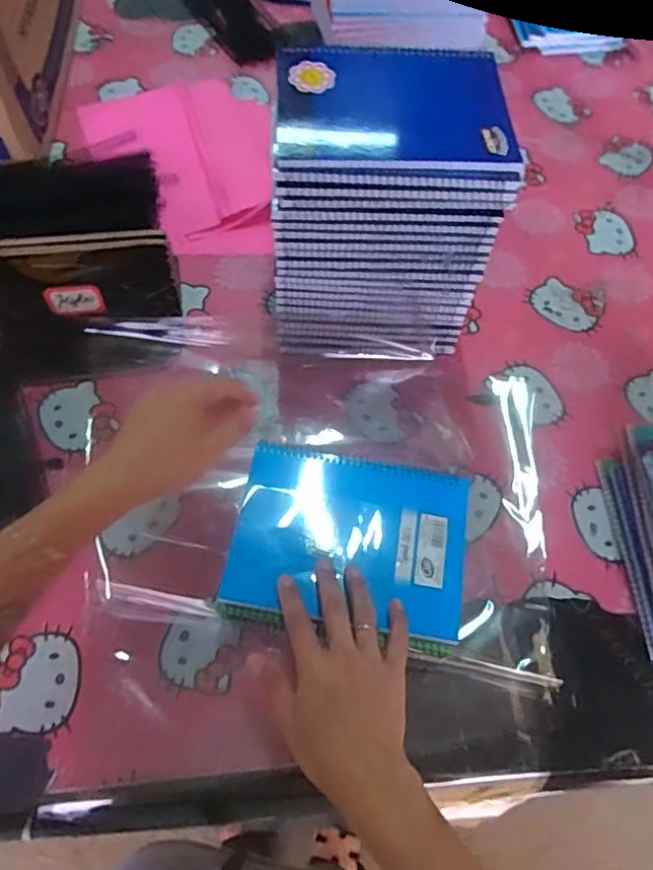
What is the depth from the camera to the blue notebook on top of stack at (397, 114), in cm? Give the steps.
Edges: (276, 102), (508, 111)
Real size across the view ≈ 19.6 cm
Apparent size = √((508 − 276)² + (111 − 102)²) = 232 px
Focal length ≈ 600 px
Distance from the camera = focal length × real size / apparent size = 600 × 19.6 / 232 = 50.7 cm
